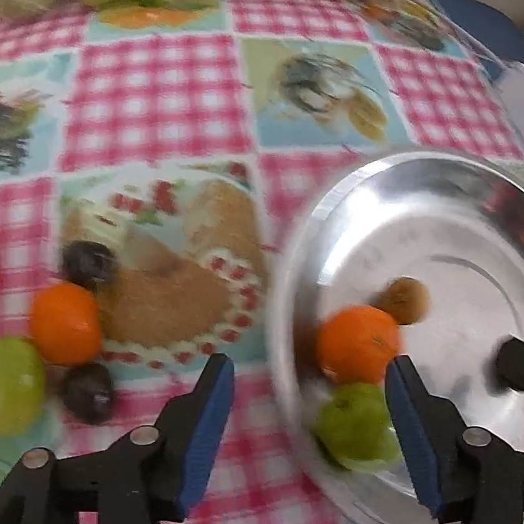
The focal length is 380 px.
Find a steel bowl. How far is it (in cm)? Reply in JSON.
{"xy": [439, 218], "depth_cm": 24.2}
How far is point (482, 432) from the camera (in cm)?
7.4
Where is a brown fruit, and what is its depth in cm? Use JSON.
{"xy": [404, 300], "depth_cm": 18.9}
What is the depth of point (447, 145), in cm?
27.9
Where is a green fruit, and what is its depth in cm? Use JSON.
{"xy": [353, 426], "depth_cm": 14.0}
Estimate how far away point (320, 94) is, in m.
0.262
